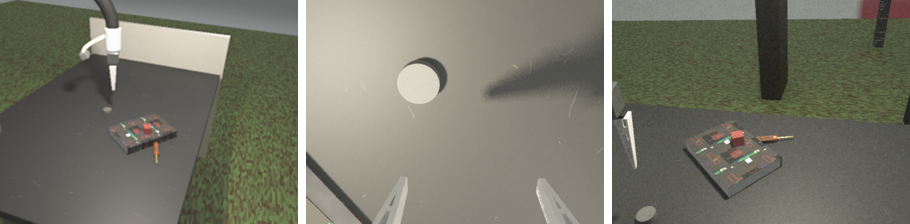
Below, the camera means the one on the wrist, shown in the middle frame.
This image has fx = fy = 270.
I want to touch the cap. How should I move, in my own frame? Report lengths in cm. Round it. -> left by 4; up by 3; forward by 9
